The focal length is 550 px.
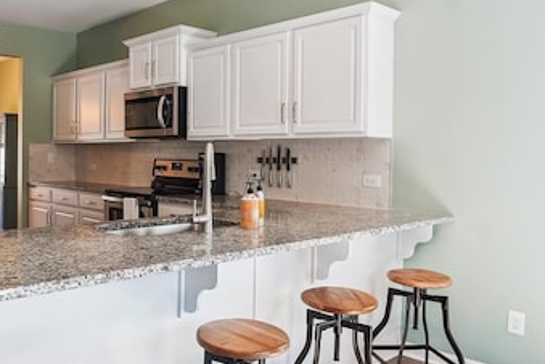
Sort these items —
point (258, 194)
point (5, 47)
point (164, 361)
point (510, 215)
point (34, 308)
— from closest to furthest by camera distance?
point (34, 308) → point (164, 361) → point (258, 194) → point (510, 215) → point (5, 47)

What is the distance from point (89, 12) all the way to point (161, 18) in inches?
32.1

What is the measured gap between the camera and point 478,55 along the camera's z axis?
3221 mm

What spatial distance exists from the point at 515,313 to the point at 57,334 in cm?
244

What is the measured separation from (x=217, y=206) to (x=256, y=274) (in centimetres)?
125

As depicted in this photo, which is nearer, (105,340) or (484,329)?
(105,340)

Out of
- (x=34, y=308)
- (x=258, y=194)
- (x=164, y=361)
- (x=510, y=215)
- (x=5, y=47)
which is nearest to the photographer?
(x=34, y=308)

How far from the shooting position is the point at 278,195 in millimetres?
4157

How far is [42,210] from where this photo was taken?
562 cm

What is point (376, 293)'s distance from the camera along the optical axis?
3328mm

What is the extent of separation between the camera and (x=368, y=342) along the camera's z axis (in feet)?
7.56

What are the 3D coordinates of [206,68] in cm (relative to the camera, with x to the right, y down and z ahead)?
(-52, -87, 417)

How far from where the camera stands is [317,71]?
11.4 feet

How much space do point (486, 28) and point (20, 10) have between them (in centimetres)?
421

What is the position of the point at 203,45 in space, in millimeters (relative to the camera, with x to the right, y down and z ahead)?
(-543, -1044, 4190)

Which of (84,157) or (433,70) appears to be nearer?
(433,70)

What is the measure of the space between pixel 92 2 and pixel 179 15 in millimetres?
859

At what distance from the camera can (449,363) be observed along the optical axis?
304cm

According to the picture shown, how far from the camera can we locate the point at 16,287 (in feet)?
4.30

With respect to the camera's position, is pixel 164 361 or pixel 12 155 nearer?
pixel 164 361

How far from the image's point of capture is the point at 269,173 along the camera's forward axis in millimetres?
4217

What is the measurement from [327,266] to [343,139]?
1.23m

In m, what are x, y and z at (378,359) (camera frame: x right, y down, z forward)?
(0.56, 0.97, 3.08)
